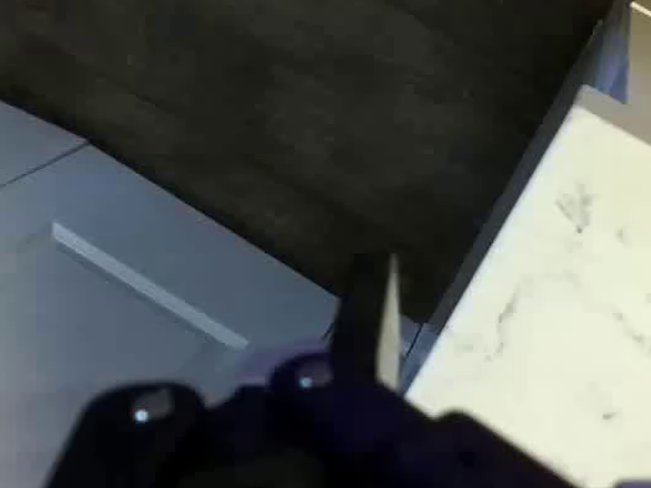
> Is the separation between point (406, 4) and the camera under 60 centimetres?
No
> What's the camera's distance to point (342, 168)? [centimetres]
132.9 centimetres
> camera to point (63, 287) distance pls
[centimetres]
117.6 centimetres
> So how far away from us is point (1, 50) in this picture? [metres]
1.466 metres
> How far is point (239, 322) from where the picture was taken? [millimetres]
1230 millimetres
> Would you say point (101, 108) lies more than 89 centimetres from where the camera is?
Yes
